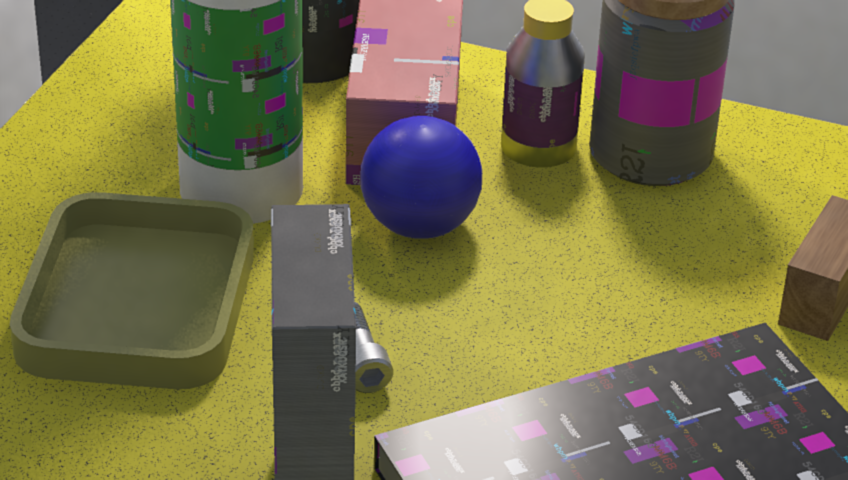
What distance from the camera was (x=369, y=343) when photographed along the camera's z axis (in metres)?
1.122

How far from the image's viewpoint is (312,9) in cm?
133.8

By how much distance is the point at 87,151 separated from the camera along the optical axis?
130.2 cm

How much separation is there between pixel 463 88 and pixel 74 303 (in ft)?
1.078

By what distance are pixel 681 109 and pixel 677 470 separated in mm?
281

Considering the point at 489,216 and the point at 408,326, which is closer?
the point at 408,326

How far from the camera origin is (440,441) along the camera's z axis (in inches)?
41.84

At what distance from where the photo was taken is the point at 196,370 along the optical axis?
1.120 metres

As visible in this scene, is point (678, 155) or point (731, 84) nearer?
point (678, 155)

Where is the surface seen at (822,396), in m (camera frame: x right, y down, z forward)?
(0.212, 0.083, 1.099)

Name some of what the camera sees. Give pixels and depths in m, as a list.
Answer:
- box (400, 69): 1.269 m
- bolt (370, 358): 1.112 m

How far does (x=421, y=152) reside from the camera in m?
1.193

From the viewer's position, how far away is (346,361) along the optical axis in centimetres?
92.9

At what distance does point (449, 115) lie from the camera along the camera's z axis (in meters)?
1.246

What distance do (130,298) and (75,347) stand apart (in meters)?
0.073

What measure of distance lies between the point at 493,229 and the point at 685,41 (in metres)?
0.161

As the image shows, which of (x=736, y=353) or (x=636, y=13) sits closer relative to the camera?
(x=736, y=353)

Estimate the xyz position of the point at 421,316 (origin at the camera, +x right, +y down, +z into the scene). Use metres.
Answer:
(-0.001, 0.044, 1.181)
